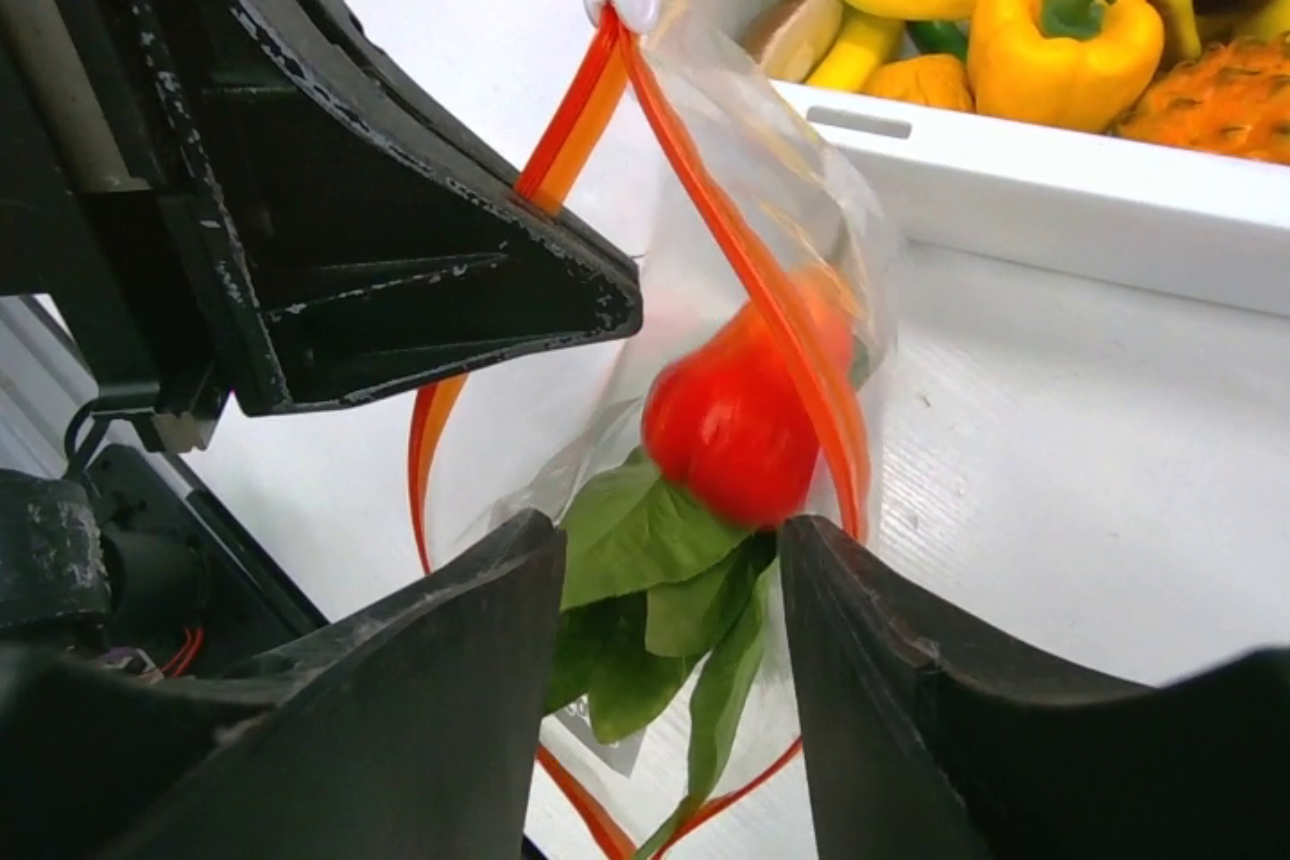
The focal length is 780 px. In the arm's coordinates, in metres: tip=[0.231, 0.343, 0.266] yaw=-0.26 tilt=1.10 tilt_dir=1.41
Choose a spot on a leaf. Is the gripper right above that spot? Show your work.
Leaf: pixel (696, 608)
Spot straight below the gripper: (714, 541)
Offset right in the picture ≈ -0.006 m
Offset up in the picture ≈ -0.017 m
Picture right, in the arm's axes = (cos(yaw), sin(yaw)) = (cos(-0.26), sin(-0.26)) = (0.966, -0.257)
Picture up, in the arm's axes = (-sin(yaw), cos(yaw)) = (0.257, 0.966)
Move = offset right × picture right + offset up × picture up = -0.006 × (0.966, -0.257) + (-0.017) × (0.257, 0.966) = (-0.010, -0.015) m
Goal = tip + move = (0.231, 0.343) + (-0.010, -0.015) = (0.221, 0.328) m
Distance to move = √((-0.010)² + (-0.015)²) = 0.018 m
Lined up (within 0.02 m)? 0.018 < 0.02, so yes
